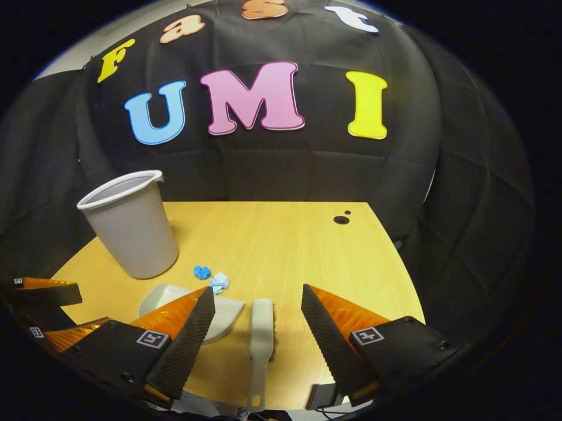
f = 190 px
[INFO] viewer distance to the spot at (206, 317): 11 centimeters
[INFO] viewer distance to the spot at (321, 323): 10 centimeters
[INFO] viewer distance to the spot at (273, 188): 74 centimeters
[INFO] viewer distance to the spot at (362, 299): 32 centimeters
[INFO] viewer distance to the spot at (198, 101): 56 centimeters
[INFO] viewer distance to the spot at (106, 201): 22 centimeters
